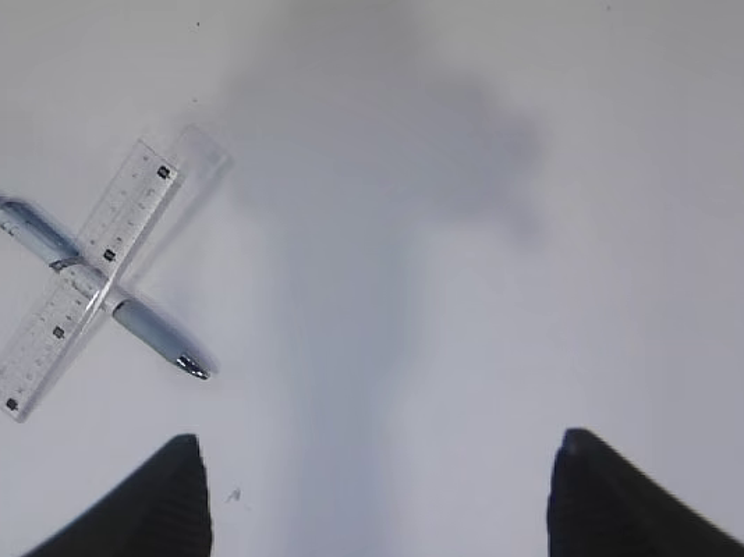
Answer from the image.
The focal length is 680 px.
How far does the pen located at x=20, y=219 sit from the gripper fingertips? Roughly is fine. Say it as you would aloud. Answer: two hundred ninety-two millimetres
